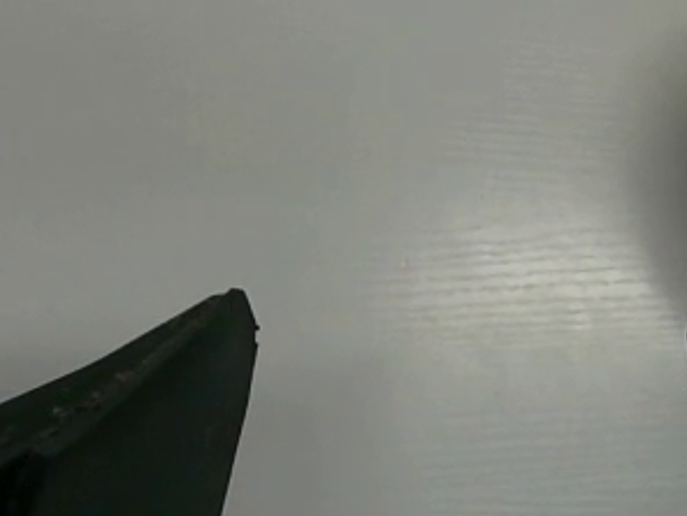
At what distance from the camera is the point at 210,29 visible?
1.181ft

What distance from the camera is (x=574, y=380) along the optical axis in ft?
1.163

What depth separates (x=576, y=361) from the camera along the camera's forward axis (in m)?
0.355

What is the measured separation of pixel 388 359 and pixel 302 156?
0.276 ft

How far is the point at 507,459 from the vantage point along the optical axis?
351 millimetres

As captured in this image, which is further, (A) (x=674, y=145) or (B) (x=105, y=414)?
(A) (x=674, y=145)

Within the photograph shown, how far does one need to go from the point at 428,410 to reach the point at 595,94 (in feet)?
0.477

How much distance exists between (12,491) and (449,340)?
0.277 metres

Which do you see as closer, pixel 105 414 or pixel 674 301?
pixel 105 414

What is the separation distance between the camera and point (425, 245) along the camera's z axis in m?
0.357

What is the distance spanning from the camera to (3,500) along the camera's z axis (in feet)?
0.278

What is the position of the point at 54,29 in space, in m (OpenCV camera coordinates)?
(-0.106, -0.086, 0.357)

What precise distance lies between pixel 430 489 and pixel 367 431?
32 mm

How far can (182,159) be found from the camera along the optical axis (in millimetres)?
355

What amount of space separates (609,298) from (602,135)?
67 mm

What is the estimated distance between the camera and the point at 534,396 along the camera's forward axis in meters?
0.354

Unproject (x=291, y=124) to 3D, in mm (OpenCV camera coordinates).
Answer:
(-19, -52, 358)

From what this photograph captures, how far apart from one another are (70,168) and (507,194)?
0.164 m

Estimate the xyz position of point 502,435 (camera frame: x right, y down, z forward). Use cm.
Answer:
(6.2, 6.9, 35.2)

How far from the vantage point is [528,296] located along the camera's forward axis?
357 millimetres
